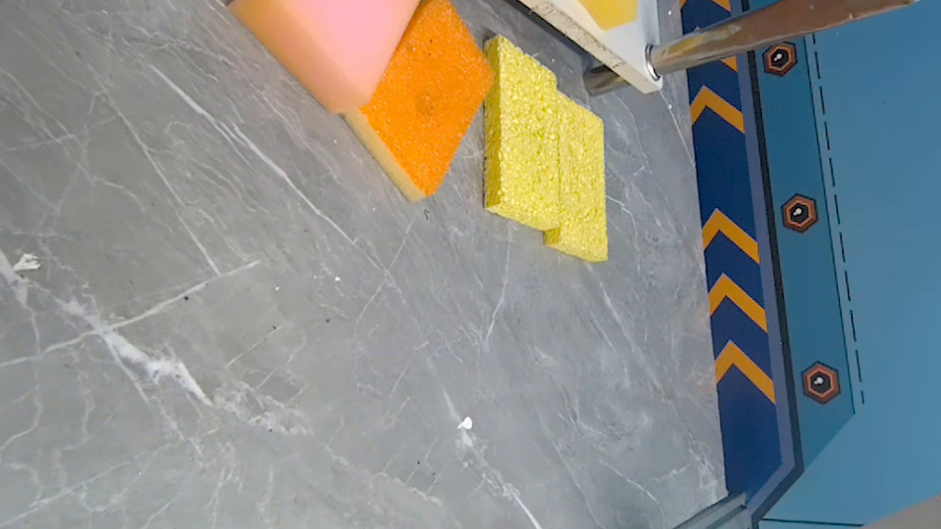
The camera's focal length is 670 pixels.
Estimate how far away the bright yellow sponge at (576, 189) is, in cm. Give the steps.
Actual size ≈ 12.4 cm
Opposite edges: (576, 103), (576, 256)
Size in the image = 256 − 103 = 153 px
Distance from the camera = focal length × actual size ÷ size in the image = 670 × 12.4 ÷ 153 = 54.3 cm
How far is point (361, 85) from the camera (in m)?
0.343
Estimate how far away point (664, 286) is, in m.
0.713
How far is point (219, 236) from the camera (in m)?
0.300
